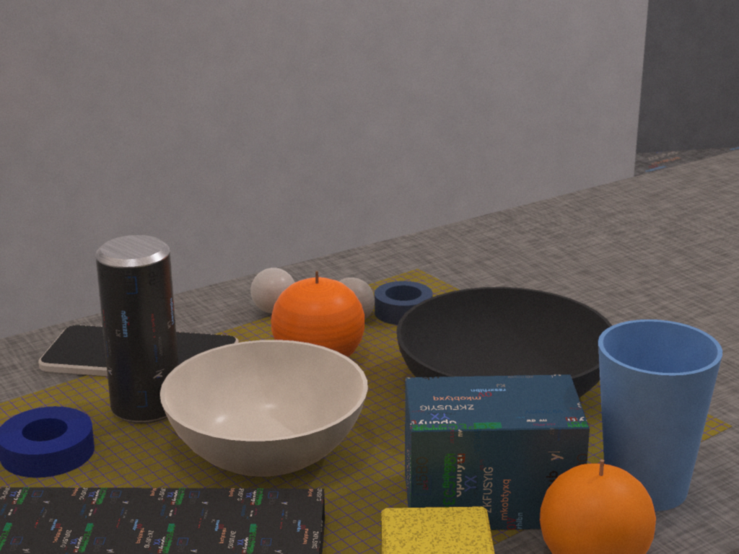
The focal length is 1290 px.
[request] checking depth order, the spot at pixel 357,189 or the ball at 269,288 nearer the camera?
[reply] The ball at 269,288 is closer.
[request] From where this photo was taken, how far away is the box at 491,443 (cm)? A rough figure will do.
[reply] The depth is 81 centimetres.
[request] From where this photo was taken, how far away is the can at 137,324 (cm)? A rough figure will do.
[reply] Estimated at 93 centimetres.
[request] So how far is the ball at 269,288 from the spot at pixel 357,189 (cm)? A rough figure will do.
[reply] Around 44 centimetres, point to point.
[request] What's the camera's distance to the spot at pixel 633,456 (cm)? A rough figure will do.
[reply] Close to 84 centimetres.
